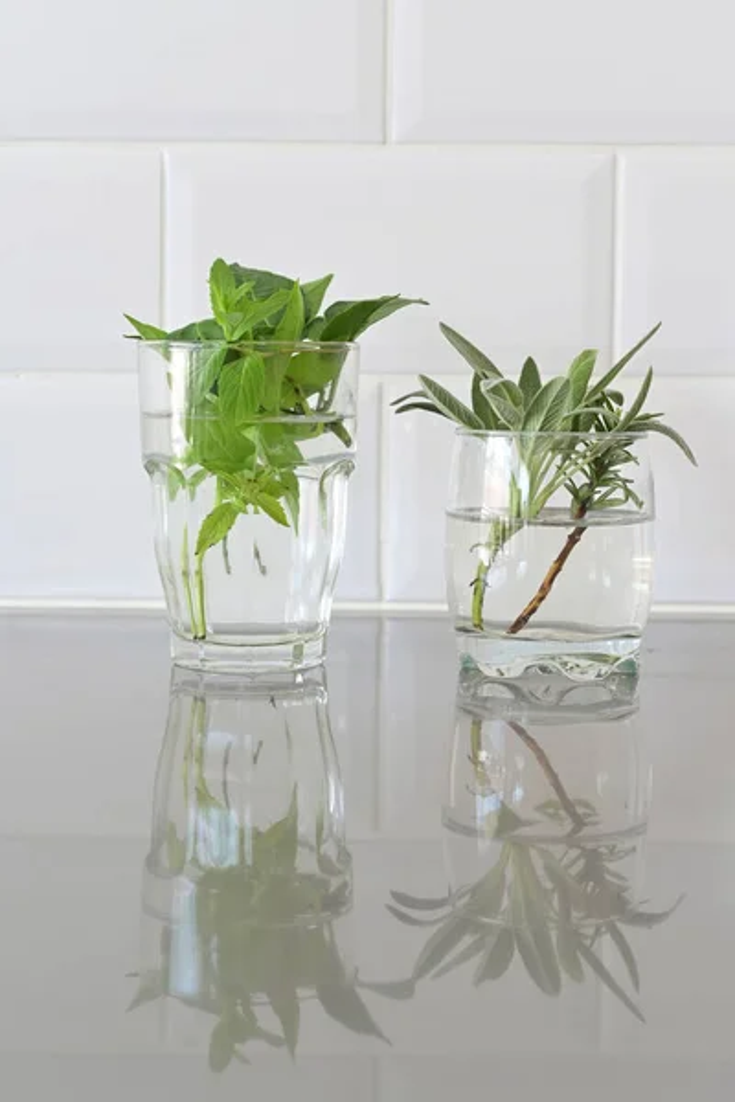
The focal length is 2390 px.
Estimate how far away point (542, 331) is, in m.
1.09
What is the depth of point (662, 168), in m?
1.09
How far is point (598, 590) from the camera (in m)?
0.88
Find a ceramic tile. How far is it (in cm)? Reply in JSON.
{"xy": [410, 239], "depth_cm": 108.8}
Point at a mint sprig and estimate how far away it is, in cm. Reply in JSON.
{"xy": [258, 395], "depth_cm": 86.1}
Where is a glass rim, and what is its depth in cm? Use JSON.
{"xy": [254, 344], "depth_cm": 86.3}
